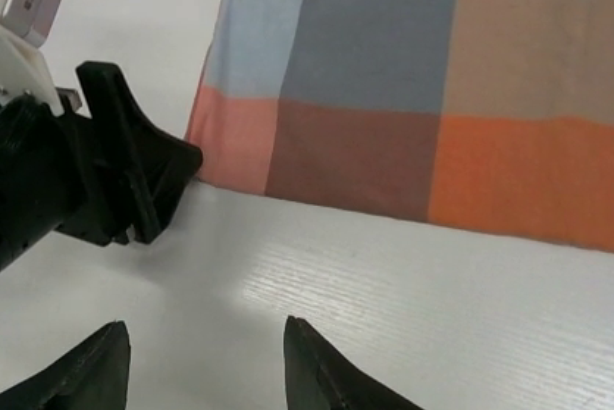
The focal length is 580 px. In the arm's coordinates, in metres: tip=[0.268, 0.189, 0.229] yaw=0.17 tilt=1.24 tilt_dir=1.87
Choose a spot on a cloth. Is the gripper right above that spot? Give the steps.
Cloth: pixel (473, 65)
Going straight down, the gripper lands at: (345, 401)
Offset right in the image ≈ 0.094 m
Offset up in the image ≈ 0.189 m
Image right, in the arm's axes = (cos(yaw), sin(yaw)) = (cos(0.17), sin(0.17)) = (0.986, 0.169)
Image up, in the arm's axes = (-sin(yaw), cos(yaw)) = (-0.169, 0.986)
Move = offset right × image right + offset up × image up = 0.094 × (0.986, 0.169) + 0.189 × (-0.169, 0.986) = (0.061, 0.202) m
Target = tip + move = (0.268, 0.189) + (0.061, 0.202) = (0.329, 0.391) m
Length of the move = √(0.061² + 0.202²) = 0.211 m
Lined up (within 0.02 m)? 0.211 ≥ 0.02, so no
